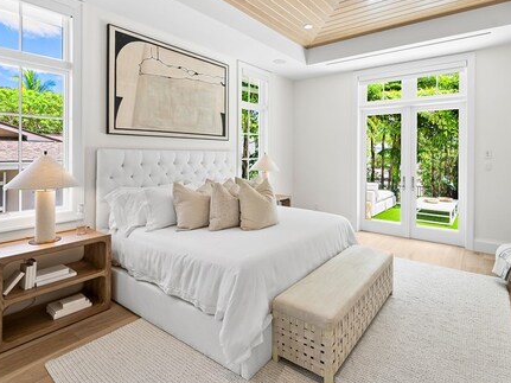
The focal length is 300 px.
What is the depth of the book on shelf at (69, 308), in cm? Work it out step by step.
Edge pixels: (47, 313), (88, 298)
True span ≈ 33.5 cm
Span in the image = √((88 - 47)² + (313 - 298)²) = 44 px
Depth = focal length × true span / span in the image = 300 × 33.5 / 44 = 228.4 cm
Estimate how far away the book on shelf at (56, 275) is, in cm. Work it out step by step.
Edge pixels: (35, 283), (76, 271)
True span ≈ 31.5 cm
Span in the image = √((76 - 35)² + (283 - 271)²) = 43 px
Depth = focal length × true span / span in the image = 300 × 31.5 / 43 = 219.8 cm
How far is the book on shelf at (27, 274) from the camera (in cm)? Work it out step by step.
Edge pixels: (29, 258), (29, 289)
True span ≈ 22.0 cm
Span in the image = 289 - 258 = 31 px
Depth = focal length × true span / span in the image = 300 × 22.0 / 31 = 212.9 cm
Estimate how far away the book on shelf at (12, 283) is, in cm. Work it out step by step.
Edge pixels: (25, 267), (2, 293)
True span ≈ 24.2 cm
Span in the image = √((25 - 2)² + (293 - 267)²) = 35 px
Depth = focal length × true span / span in the image = 300 × 24.2 / 35 = 207.4 cm
